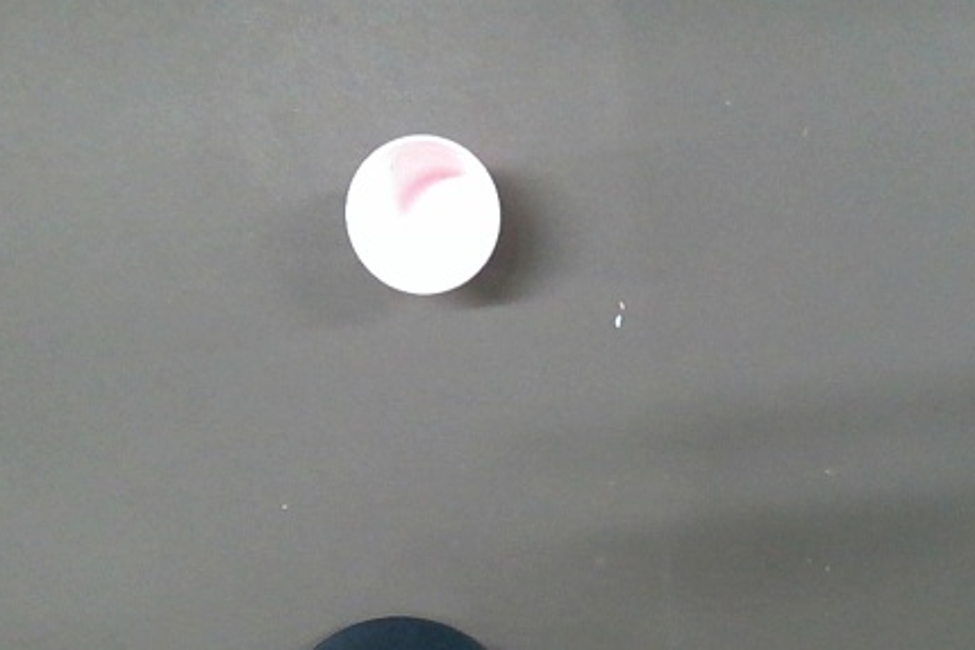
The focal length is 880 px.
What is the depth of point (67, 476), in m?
0.553
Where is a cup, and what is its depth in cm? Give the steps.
Pixel: (421, 217)
Edges: (422, 135), (422, 294)
Apparent size = 294 - 135 = 159 px
Physical size ~ 7.9 cm
Distance from the camera = focal length * physical size / apparent size = 880 * 7.9 / 159 = 43.7 cm
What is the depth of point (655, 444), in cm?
54.8
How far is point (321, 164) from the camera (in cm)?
50.5
